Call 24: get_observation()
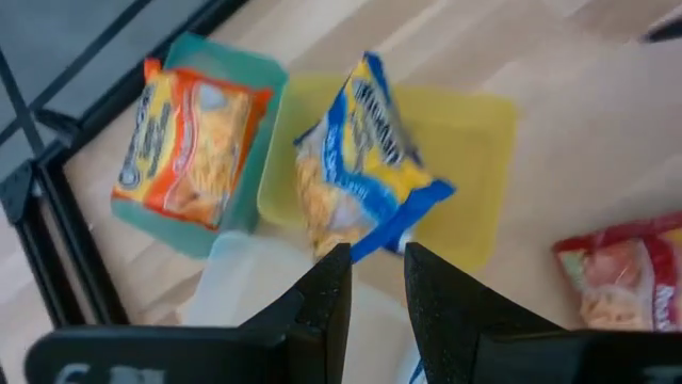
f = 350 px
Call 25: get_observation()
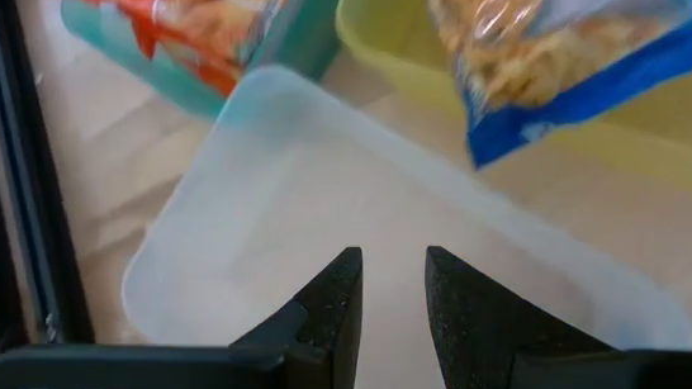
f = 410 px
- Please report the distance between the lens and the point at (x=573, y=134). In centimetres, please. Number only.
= 18.3
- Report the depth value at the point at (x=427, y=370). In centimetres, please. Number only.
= 20.2
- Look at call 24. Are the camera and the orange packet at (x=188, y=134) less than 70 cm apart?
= Yep.
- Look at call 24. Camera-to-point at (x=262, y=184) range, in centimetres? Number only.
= 29.4
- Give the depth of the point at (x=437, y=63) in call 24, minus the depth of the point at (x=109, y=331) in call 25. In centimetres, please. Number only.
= 6.9
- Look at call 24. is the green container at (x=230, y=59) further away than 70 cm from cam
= Nope.
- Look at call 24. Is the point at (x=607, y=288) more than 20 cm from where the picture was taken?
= Yep.
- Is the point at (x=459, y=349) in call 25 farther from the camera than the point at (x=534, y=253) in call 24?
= Nope.
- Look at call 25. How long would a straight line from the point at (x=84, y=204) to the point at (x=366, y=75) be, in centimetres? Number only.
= 21.0
